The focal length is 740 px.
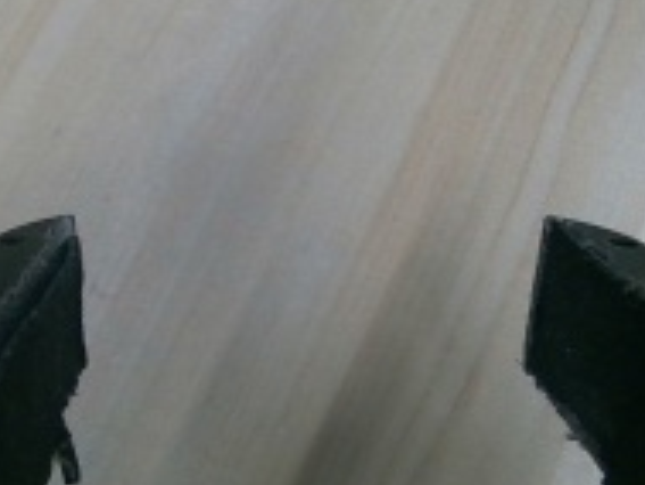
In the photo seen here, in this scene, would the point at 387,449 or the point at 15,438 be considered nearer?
the point at 15,438

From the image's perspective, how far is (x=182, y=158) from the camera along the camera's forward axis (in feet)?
0.490

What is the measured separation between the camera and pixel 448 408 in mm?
139

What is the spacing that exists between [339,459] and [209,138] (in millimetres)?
68

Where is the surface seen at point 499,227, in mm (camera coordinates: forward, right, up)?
(146, 33, 3)

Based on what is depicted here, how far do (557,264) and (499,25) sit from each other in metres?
0.075

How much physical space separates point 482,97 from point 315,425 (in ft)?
0.238

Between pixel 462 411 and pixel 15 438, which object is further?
pixel 462 411

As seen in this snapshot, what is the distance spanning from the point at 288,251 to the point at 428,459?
4.6 cm

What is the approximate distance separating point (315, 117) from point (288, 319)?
0.136 ft

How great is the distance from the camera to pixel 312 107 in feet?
0.498

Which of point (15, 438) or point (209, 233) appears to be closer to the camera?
point (15, 438)

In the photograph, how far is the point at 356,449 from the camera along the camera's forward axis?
0.138m

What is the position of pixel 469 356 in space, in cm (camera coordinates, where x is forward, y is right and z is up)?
(14.1, 2.7, -2.1)

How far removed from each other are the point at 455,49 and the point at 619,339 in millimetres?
85

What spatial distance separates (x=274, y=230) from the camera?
14.6 cm

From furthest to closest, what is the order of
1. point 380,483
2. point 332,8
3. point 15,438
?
point 332,8 > point 380,483 > point 15,438

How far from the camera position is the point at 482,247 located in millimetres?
146

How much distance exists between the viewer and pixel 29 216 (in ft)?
0.482

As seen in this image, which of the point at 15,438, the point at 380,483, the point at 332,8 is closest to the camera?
the point at 15,438

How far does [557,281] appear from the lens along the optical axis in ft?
0.320

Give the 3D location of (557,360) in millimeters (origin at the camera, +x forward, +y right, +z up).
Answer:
(98, 29, -15)

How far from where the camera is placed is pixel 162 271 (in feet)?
0.474
